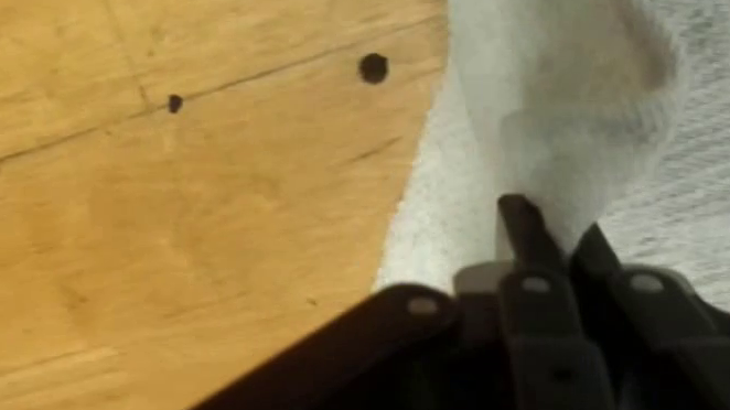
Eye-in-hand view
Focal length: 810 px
The z-distance from the camera to the spot at pixel (599, 108) is 0.166 metres.
The z-distance from the camera to the spot at pixel (300, 386) is 0.104 metres.
The z-distance from the camera to the spot at pixel (256, 133) is 0.265 metres.
The z-distance from the camera to the spot at pixel (255, 344) is 0.292 metres.
The z-distance from the camera to the spot at pixel (376, 61) is 0.244 metres.
The z-distance from the camera to the spot at pixel (566, 101) is 0.169 metres.
